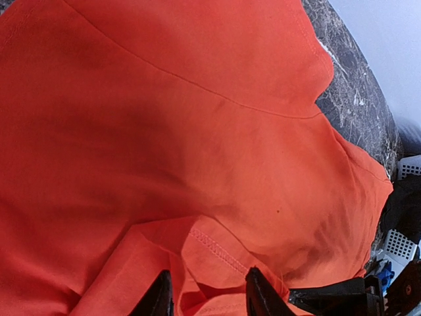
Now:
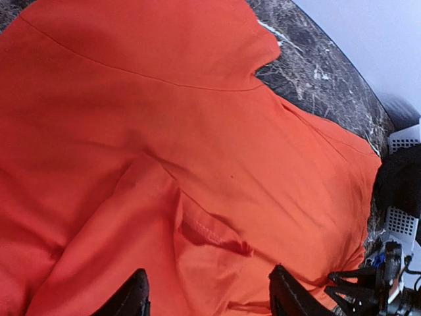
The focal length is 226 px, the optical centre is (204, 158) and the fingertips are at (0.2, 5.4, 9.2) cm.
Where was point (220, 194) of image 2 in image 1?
[263, 230]
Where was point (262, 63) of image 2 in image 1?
[322, 90]
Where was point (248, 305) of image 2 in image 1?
out of view
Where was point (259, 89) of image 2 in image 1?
[317, 117]
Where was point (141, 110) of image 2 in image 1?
[199, 133]
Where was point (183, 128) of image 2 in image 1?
[240, 158]
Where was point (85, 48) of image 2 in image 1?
[137, 43]
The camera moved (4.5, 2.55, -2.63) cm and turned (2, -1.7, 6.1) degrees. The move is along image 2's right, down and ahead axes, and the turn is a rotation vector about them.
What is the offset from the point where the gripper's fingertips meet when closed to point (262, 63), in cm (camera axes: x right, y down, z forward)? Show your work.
Match in image 1: (322, 90)
Lens distortion: too large to triangulate
Depth ≈ 20.4 cm
Right of the camera ≈ 5.7 cm
Down from the camera ≈ -9.4 cm
From the fingertips = (right, down, depth) - fingertips = (5.7, -9.4, 20.4) - (0.2, 5.4, 9.2) = (5.5, -14.8, 11.2) cm
Is that point where the fingertips would close? no
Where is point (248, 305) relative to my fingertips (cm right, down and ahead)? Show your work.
Match in image 1: out of view, so can't triangulate
Depth ≈ 21.1 cm
Right of the camera ≈ 4.8 cm
Down from the camera ≈ 16.3 cm
From the fingertips = (right, down, depth) - fingertips = (4.8, 16.3, 21.1) - (0.2, 5.4, 9.2) = (4.6, 10.9, 11.9) cm
Is that point where the fingertips would close? no
